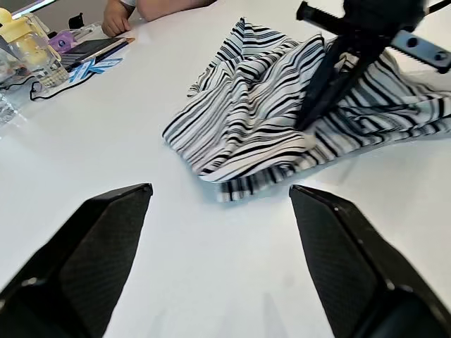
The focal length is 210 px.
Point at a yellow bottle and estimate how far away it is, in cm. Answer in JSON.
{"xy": [30, 48], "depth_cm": 51.8}
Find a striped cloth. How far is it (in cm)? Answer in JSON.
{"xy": [234, 133], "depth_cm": 22.7}
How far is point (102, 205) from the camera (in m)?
0.067
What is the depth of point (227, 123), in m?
0.246
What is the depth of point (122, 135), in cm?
31.4
